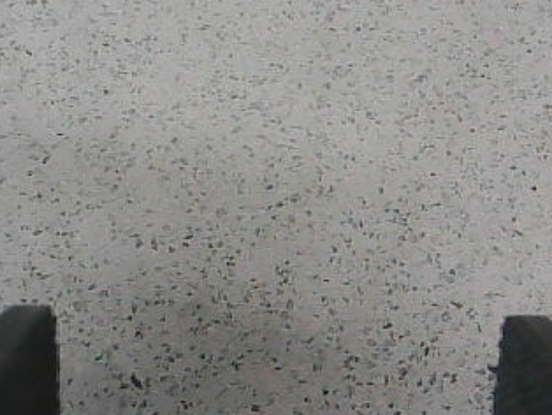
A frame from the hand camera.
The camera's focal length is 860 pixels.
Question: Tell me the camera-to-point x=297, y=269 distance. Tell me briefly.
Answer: Looking through the camera, point x=297, y=269 is about 313 millimetres away.

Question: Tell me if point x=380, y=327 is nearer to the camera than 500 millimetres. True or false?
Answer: True

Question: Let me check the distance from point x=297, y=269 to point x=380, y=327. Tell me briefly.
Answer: The segment joining point x=297, y=269 and point x=380, y=327 has a length of 36 millimetres.

